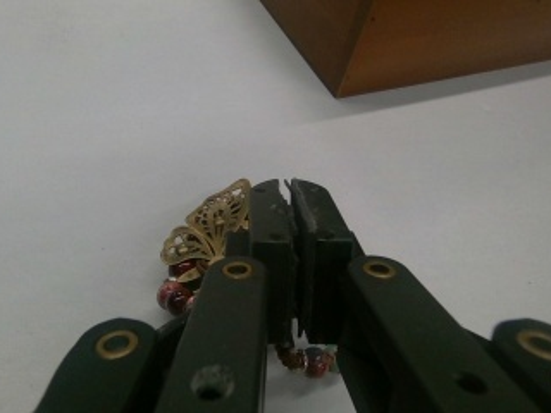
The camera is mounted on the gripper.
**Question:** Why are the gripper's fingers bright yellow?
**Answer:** The gripper's fingers are not bright yellow; they are very dark, close to black.

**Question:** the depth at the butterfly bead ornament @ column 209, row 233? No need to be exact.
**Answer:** about 0.10 m

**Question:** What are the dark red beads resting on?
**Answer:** A white surface

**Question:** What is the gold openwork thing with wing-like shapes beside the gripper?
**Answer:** A butterfly-shaped ornament

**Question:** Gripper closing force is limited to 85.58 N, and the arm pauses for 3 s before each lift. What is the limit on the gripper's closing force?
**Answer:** 85.58 N

